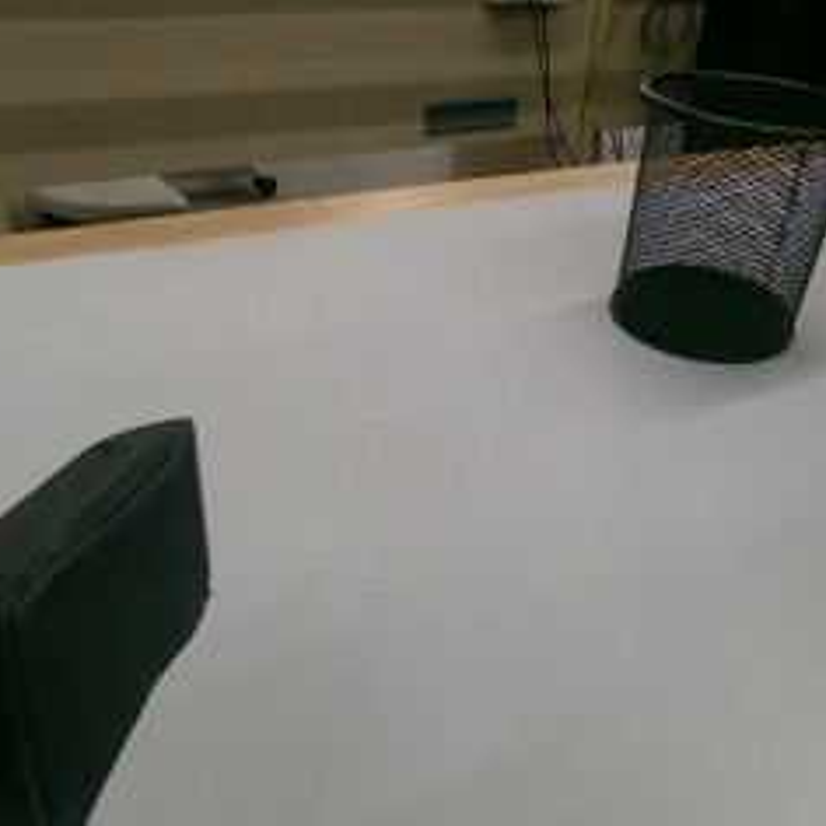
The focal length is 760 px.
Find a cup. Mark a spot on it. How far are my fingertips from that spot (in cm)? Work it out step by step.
Where the fingertips would meet: at (524, 456), depth ≈ 11.4 cm
Cup: at (750, 134), depth ≈ 26.6 cm
Forward = object depth - fingertip depth = 26.6 - 11.4 = 15.2 cm
Right of the fingertips ≈ 9.3 cm
Down from the fingertips ≈ -10.3 cm
Straight-line distance = √(forward² + right² + down²) = √(15.2² + 9.3² + (-10.3)²) = 20.6 cm
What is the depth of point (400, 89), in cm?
145.7
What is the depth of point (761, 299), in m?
0.30
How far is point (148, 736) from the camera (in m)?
0.17
